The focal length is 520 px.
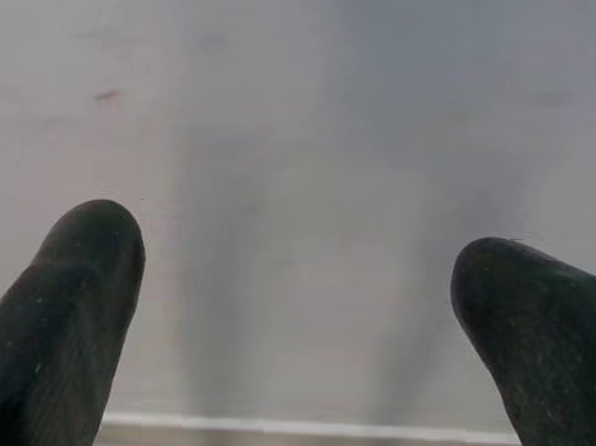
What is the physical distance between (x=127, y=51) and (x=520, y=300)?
458mm

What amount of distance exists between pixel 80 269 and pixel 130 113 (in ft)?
1.530

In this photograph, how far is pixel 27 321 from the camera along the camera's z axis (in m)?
0.062

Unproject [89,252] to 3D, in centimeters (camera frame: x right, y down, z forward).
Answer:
(-3.3, 0.5, 8.0)

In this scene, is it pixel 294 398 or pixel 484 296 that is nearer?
pixel 484 296

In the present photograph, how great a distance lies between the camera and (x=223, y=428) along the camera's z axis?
0.853 m

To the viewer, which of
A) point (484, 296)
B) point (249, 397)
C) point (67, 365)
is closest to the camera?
point (67, 365)

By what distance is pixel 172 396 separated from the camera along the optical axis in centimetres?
81.0

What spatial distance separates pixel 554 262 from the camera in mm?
88

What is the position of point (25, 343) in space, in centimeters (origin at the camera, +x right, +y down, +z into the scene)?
(-3.2, 1.4, 5.9)

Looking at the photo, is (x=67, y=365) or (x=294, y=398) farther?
(x=294, y=398)

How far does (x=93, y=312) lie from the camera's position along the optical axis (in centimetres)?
7.1

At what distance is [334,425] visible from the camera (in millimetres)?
865

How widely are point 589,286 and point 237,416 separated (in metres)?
0.842

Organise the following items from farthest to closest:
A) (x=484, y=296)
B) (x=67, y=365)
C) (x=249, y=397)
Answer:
1. (x=249, y=397)
2. (x=484, y=296)
3. (x=67, y=365)

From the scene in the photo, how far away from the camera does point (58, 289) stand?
0.067 meters

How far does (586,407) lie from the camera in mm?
69

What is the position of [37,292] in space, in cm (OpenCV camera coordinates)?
(-3.5, 0.9, 6.7)

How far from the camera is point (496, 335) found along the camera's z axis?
0.090 meters

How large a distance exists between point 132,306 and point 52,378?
36 mm

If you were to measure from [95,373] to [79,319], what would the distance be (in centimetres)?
1.1
